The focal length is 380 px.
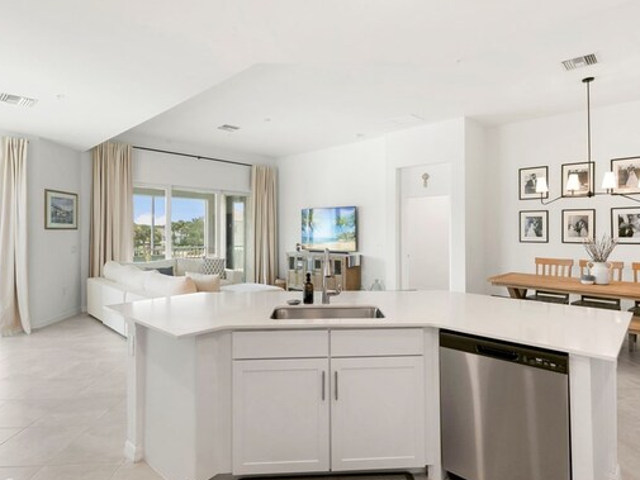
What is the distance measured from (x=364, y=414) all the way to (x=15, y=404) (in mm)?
2700

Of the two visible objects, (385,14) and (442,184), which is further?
(442,184)

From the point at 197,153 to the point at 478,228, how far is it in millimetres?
5083

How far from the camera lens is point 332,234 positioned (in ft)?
23.4

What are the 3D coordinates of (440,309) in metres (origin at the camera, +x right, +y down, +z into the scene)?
(0.69, 0.39, 2.14)

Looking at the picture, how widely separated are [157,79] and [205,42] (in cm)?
90

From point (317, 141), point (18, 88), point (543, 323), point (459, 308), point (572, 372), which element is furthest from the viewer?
point (317, 141)

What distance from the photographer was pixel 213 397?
1.87 metres

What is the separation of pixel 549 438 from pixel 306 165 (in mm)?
6698

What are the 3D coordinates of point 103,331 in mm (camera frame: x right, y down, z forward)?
(-2720, 1144, 4928)

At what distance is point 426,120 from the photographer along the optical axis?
533 cm

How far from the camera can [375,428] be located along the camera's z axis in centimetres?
191

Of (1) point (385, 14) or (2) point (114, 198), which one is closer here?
(1) point (385, 14)

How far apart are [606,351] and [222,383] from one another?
5.41ft

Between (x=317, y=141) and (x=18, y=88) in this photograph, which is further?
(x=317, y=141)

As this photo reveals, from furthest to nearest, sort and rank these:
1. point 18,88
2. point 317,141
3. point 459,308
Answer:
point 317,141 → point 18,88 → point 459,308

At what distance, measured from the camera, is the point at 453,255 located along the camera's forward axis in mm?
5355

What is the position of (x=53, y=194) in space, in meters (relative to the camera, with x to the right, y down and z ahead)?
(-3.65, -0.63, 5.36)

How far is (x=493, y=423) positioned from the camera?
1.71 meters

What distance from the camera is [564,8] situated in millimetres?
1944

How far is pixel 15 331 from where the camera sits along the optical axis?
4920 millimetres

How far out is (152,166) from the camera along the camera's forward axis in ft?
21.5

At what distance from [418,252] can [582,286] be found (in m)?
2.58
